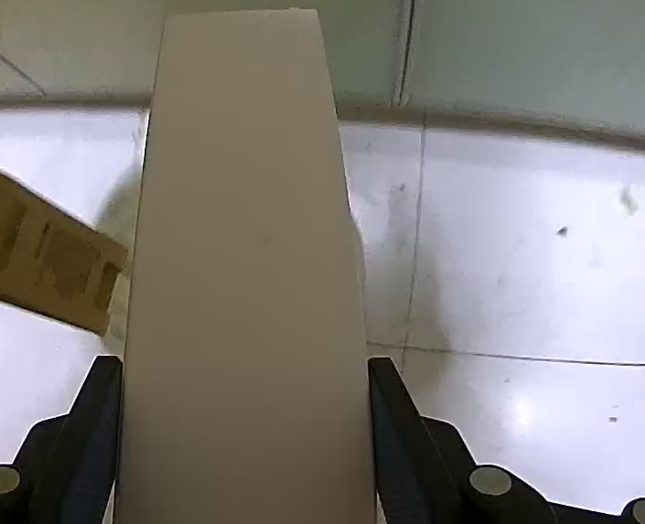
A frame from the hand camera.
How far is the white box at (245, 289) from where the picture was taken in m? 0.116 meters
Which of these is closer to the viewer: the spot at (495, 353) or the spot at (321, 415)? the spot at (321, 415)
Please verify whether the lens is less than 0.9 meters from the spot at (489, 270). yes
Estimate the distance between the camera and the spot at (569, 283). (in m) 0.494 meters
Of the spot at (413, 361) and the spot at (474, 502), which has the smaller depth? the spot at (474, 502)
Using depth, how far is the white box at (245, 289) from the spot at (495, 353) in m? 0.419 meters
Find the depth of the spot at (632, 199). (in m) 0.498 meters
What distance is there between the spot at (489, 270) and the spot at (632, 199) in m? 0.173 meters
